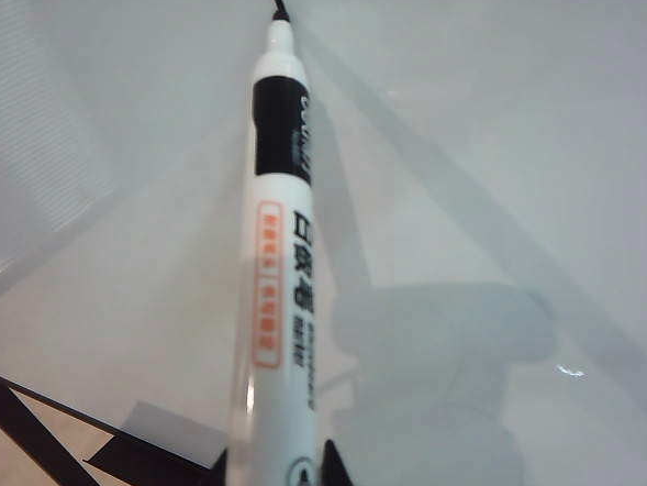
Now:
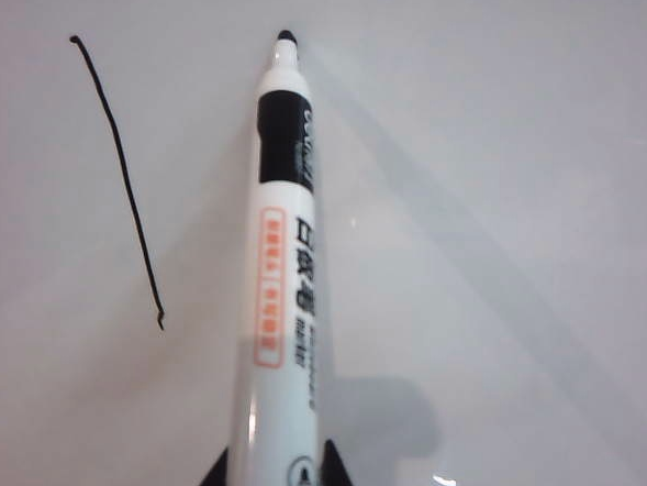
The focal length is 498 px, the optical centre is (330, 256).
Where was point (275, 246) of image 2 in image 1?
moved
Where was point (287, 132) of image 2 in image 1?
moved
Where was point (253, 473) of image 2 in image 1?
moved
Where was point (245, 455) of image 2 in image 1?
moved
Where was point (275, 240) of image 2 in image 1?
moved
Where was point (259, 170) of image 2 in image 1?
moved
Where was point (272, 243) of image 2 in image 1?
moved
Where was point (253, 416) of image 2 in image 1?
moved
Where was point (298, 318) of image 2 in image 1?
moved
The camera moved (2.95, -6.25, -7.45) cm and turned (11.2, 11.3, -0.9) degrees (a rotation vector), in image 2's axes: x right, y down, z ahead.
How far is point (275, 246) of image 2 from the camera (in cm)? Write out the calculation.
Match in image 1: it moved, so can't triangulate
Depth by eye ≈ 9.9 cm
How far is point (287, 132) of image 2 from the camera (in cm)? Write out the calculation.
Match in image 1: it moved, so can't triangulate
Depth by eye ≈ 11.6 cm
